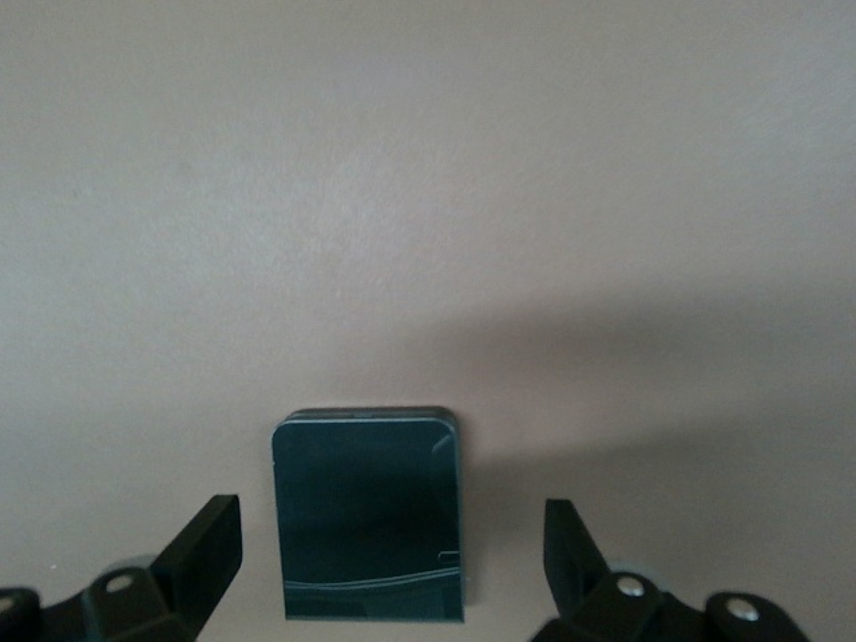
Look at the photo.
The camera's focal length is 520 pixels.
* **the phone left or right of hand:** left
